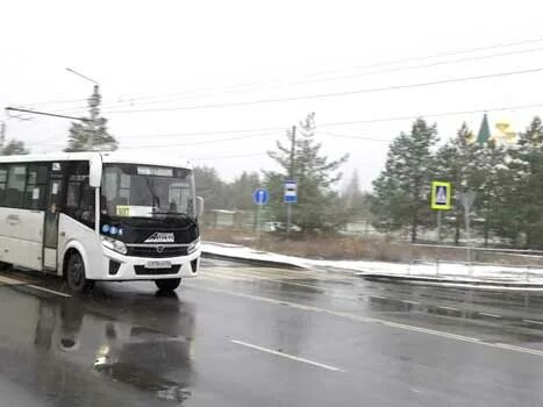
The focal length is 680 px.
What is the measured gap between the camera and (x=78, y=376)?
22.8ft

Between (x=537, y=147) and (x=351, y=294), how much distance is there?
32.9 meters

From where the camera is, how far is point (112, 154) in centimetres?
1370

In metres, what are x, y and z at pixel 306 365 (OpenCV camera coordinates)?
(0.41, 1.90, 7.93)

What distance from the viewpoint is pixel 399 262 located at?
92.0ft

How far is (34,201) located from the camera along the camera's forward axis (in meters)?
15.2

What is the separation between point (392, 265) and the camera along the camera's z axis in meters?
26.3

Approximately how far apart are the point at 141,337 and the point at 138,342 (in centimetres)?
34

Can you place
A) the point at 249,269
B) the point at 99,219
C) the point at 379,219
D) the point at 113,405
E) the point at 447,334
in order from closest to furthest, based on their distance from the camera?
the point at 113,405 → the point at 447,334 → the point at 99,219 → the point at 249,269 → the point at 379,219

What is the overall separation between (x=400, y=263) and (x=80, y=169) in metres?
16.9

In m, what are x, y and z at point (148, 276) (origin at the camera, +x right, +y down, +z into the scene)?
(-2.37, 1.40, 13.03)

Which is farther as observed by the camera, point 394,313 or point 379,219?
point 379,219

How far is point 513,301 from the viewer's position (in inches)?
683

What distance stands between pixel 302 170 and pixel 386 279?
1632cm

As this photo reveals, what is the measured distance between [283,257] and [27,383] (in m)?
21.4

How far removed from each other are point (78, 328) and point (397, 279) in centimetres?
1406

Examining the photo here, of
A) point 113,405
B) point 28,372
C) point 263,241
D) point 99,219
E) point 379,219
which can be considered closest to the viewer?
point 113,405

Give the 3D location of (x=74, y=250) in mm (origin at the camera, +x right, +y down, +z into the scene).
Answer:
(-3968, 951, 13667)

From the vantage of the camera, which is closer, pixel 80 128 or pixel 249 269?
pixel 249 269

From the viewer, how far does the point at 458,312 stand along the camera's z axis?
14.1m

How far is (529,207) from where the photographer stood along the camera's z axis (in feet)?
139

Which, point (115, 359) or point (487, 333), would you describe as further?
point (487, 333)

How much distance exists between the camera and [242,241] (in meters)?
35.7
